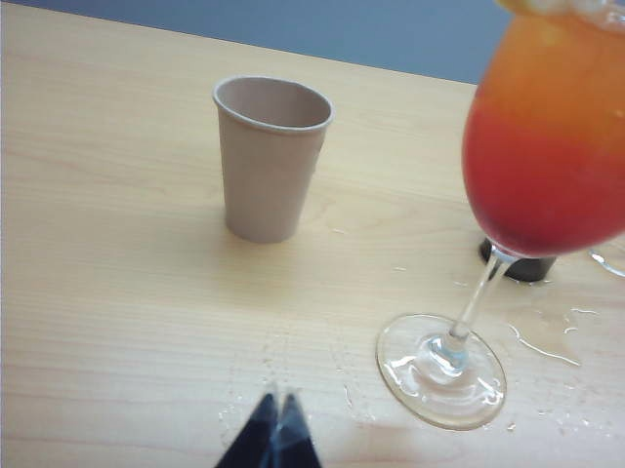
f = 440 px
From the look of it, the spot at (150, 149) is 0.377 meters from the camera.
From the viewpoint of this photo, the goblet at pixel (548, 156) is 0.141 meters away.
The 3D distance between the spot at (21, 370) and the goblet at pixel (548, 156) comes to 0.239 meters.
The paper cup at pixel (269, 160) is at a depth of 0.259 meters.
In camera coordinates, the spot at (130, 381) has a depth of 0.213 meters.
The distance from the camera to the spot at (467, 38) is 0.657 meters.
